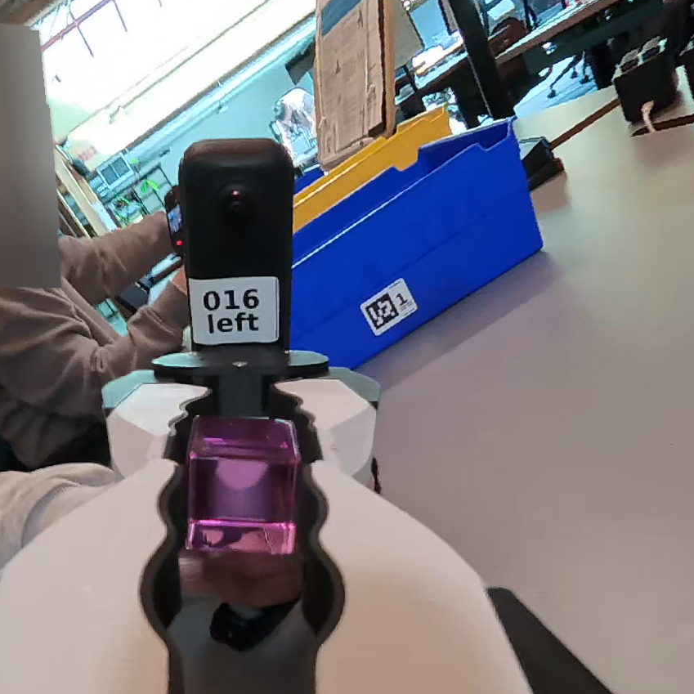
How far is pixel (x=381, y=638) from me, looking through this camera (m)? Roughly 0.08 m from the viewpoint.
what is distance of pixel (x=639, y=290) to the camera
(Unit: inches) I'd say 17 in.
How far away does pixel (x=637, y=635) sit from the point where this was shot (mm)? The depth is 208 mm.
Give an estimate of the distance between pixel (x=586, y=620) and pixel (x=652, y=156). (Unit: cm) Straight line: 54 cm.
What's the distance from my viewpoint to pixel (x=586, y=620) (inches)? Around 9 in.
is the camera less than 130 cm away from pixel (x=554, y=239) yep
